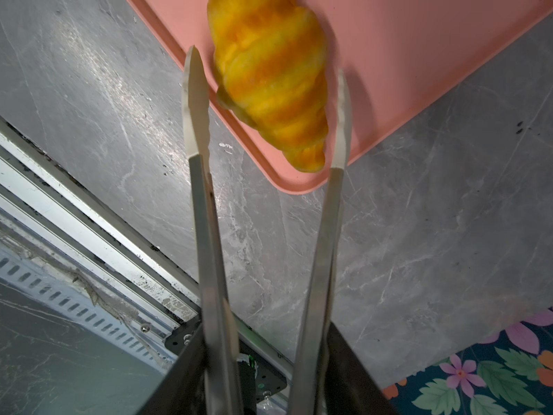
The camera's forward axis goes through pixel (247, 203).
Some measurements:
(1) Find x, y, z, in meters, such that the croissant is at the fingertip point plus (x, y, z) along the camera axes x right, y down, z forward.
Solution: 0.003, -0.140, 0.043
